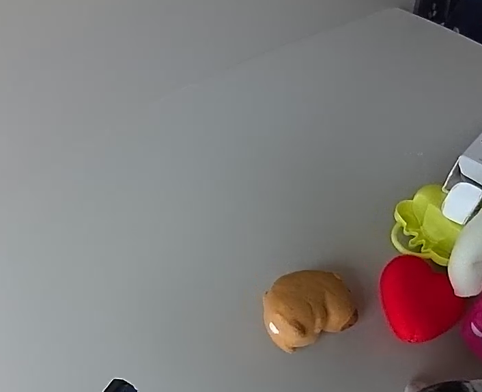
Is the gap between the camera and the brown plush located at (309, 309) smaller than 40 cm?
yes
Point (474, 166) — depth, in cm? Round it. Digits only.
20
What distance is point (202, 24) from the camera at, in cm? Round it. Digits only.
34
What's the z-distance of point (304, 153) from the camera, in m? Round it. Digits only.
0.30
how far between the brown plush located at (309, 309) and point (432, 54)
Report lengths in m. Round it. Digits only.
0.34
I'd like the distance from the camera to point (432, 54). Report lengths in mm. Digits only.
400
